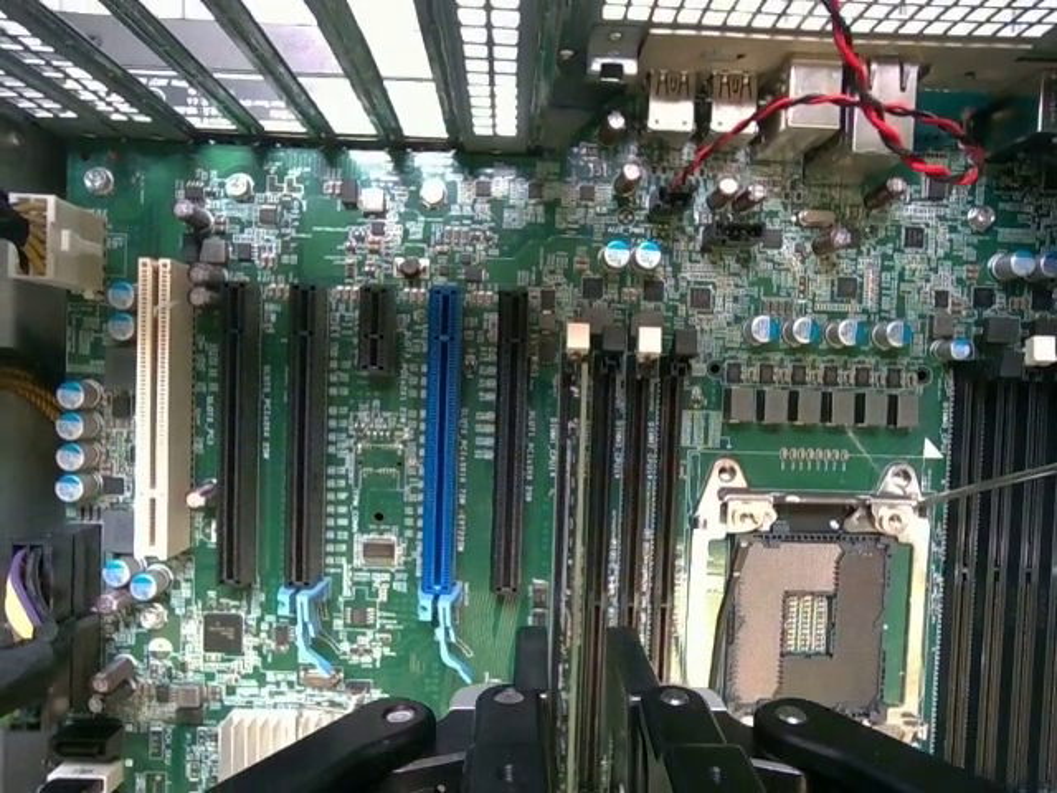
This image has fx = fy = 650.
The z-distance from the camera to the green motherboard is 0.20 m.
